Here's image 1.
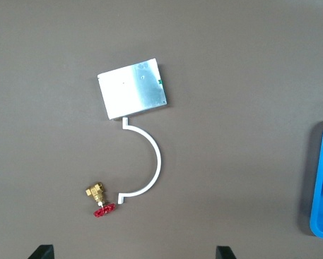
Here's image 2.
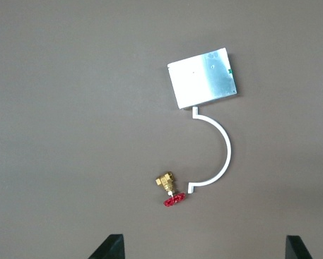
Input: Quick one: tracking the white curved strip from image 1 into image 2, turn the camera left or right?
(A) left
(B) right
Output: (B) right
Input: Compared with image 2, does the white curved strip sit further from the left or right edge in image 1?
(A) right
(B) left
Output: (A) right
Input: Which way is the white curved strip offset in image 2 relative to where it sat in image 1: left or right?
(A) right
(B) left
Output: (A) right
